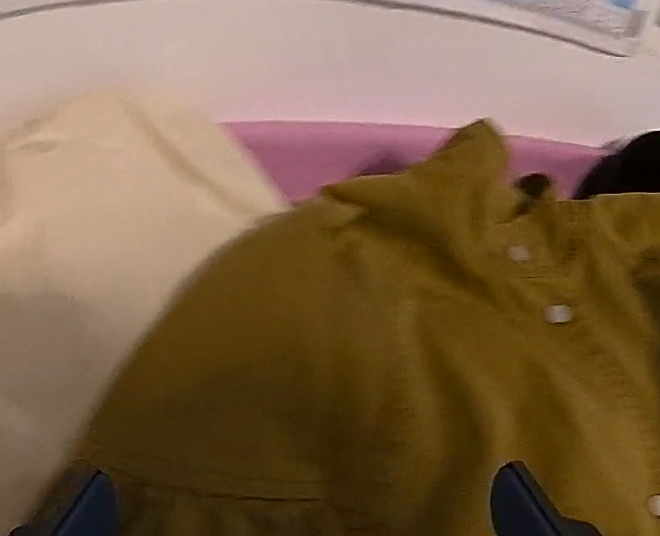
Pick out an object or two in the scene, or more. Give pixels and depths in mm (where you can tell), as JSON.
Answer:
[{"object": "large olive-green jacket", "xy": [423, 393]}, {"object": "pink bed", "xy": [301, 148], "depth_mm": 363}]

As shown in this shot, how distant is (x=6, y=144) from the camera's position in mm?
220

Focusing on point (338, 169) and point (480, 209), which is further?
point (338, 169)

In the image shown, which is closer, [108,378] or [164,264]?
[108,378]

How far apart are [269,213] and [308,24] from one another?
14.8 centimetres

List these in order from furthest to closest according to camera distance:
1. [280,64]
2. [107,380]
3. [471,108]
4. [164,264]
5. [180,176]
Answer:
1. [471,108]
2. [280,64]
3. [180,176]
4. [164,264]
5. [107,380]

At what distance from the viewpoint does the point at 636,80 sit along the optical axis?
0.42 m

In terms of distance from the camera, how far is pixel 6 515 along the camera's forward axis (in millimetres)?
132

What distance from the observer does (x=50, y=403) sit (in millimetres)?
152

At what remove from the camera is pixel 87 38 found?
0.28m

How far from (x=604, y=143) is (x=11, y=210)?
19.87 inches

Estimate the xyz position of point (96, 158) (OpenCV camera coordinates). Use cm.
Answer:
(-11.2, -5.6, 23.0)

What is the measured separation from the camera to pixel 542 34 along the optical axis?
369 mm

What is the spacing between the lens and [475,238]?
0.28 metres

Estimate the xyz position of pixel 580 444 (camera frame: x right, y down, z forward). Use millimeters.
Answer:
(115, 76, 204)

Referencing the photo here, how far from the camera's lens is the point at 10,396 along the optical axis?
0.484 ft

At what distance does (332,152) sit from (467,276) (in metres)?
0.15

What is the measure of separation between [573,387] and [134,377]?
197 millimetres
